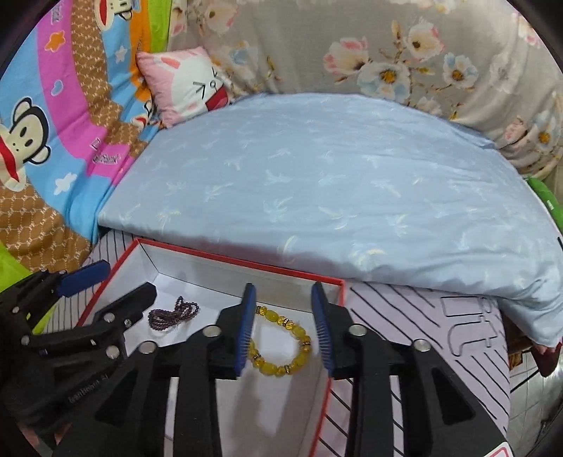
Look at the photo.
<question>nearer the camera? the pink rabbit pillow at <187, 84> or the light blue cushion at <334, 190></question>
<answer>light blue cushion</answer>
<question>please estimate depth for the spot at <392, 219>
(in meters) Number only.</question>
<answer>0.257</answer>
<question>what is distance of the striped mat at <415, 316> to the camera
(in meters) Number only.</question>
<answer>0.195</answer>
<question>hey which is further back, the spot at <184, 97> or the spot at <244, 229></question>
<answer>spot at <184, 97></answer>
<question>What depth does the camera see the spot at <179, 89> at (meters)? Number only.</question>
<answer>0.581</answer>
